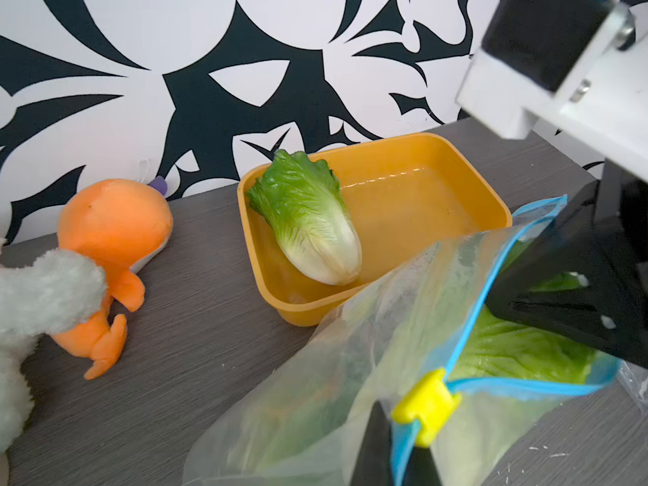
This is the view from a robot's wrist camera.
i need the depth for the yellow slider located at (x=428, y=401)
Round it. 7 centimetres
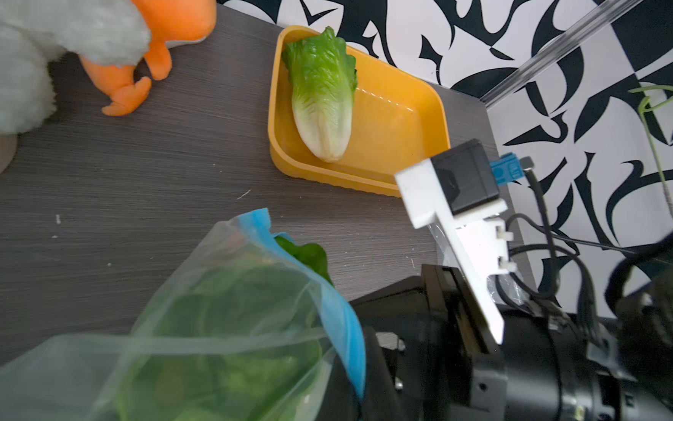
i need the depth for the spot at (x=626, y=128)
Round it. 49 centimetres
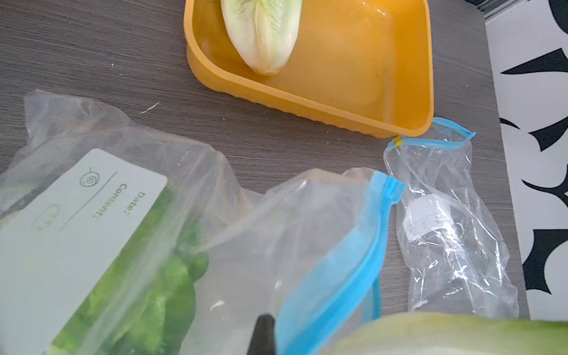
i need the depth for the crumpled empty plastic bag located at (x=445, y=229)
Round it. 48 centimetres
